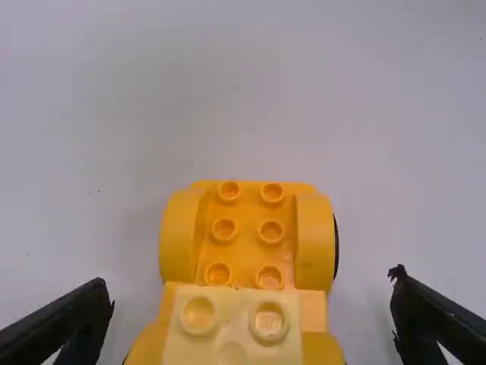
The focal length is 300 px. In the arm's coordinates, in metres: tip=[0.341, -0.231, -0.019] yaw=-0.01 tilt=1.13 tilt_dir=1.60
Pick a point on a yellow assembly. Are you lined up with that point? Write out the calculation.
Yellow assembly: at (248, 254)
Spot straight below the gripper: (251, 293)
Gap right in the image ≈ 0.000 m
Gap up in the image ≈ 0.012 m
Image right, in the arm's axes = (cos(yaw), sin(yaw)) = (cos(-0.01), sin(-0.01)) = (1.000, -0.010)
Image up, in the arm's axes = (-sin(yaw), cos(yaw)) = (0.010, 1.000)
Move = gap right × image right + gap up × image up = 0.000 × (1.000, -0.010) + 0.012 × (0.010, 1.000) = (0.000, 0.012) m
Target = tip + move = (0.341, -0.231) + (0.000, 0.012) = (0.341, -0.219) m
Length of the move = √(0.000² + 0.012²) = 0.012 m
Lined up (within 0.02 m)? 0.012 < 0.02, so yes
